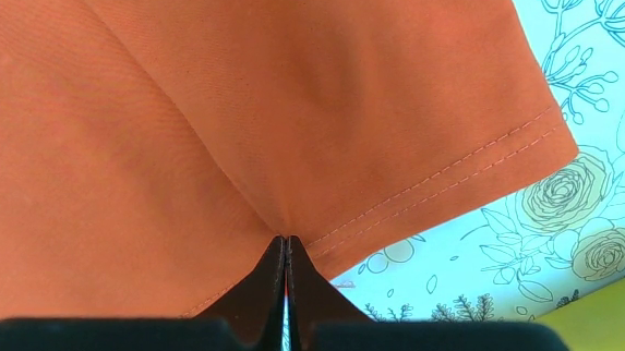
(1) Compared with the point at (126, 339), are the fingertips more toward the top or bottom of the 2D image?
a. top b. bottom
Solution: a. top
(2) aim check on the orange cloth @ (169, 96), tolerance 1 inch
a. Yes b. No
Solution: b. No
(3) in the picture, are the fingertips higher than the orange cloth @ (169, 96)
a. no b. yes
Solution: a. no
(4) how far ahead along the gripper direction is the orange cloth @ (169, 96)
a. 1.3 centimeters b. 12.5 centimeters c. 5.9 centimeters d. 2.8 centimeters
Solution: d. 2.8 centimeters
